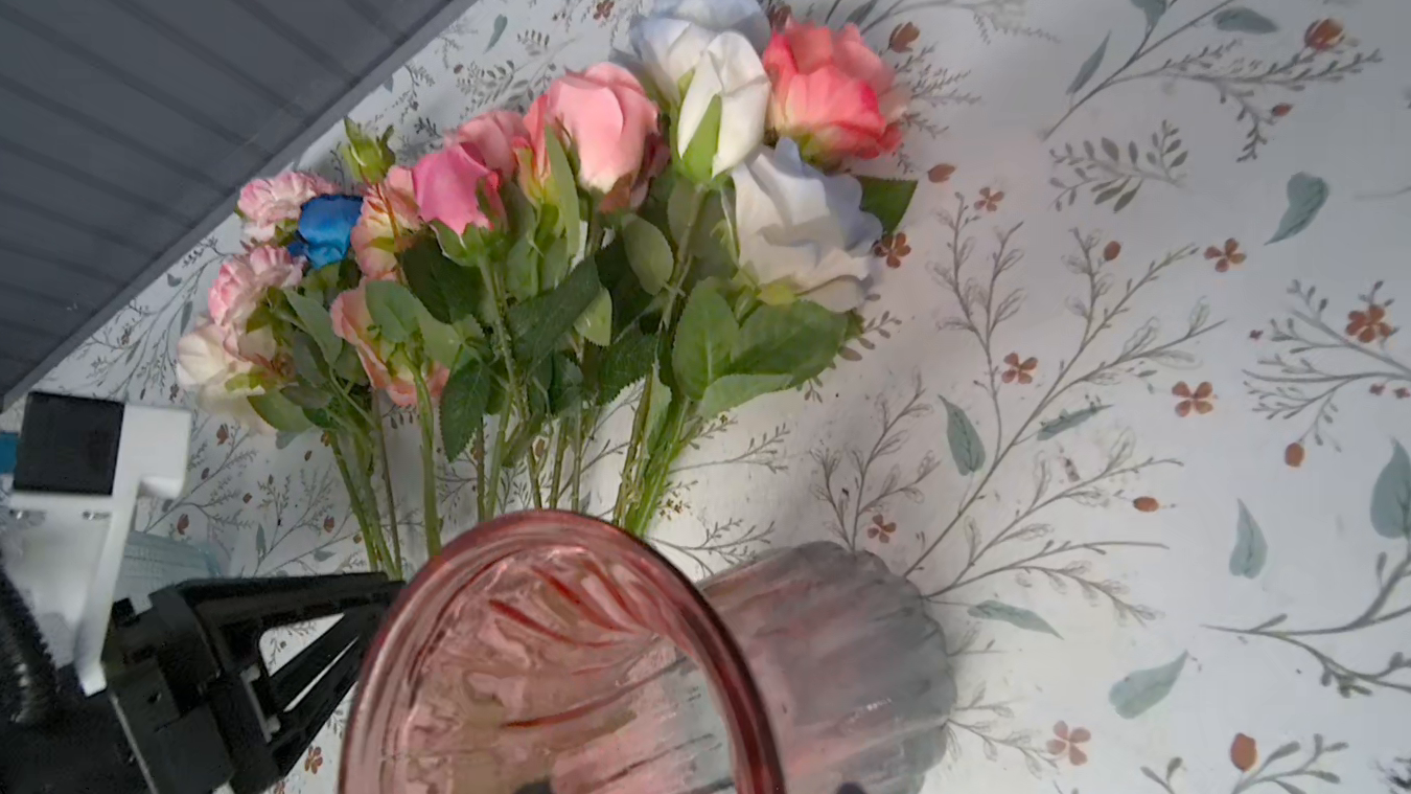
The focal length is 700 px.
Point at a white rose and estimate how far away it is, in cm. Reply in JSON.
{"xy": [806, 235], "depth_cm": 30.4}
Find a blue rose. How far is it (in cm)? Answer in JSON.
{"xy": [332, 213], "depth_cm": 44.8}
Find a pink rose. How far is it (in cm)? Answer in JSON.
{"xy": [834, 105], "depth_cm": 31.1}
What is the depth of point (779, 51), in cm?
31.3
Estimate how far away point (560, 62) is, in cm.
46.1
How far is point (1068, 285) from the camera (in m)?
0.299
